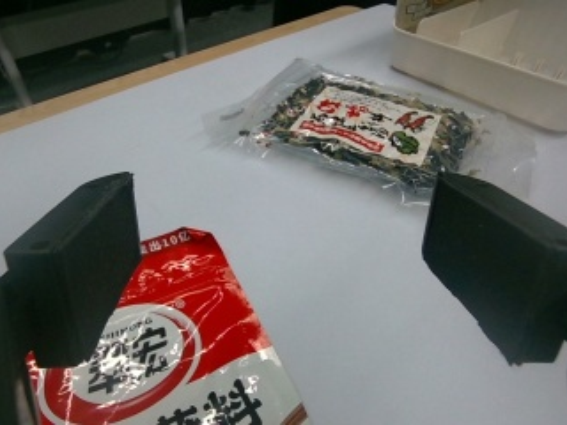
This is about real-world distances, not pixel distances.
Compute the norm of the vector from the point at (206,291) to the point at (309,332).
Roughly 6.8 cm in a straight line.
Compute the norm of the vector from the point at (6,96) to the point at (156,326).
Roughly 194.3 cm in a straight line.
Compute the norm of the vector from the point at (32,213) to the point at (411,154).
Roughly 30.8 cm in a straight line.
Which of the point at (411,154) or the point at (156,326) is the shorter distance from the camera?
The point at (156,326) is closest.
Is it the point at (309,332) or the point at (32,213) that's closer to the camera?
The point at (309,332) is closer.
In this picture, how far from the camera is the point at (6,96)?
164.6 cm, roughly.
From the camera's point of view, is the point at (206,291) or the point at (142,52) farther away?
The point at (142,52) is more distant.
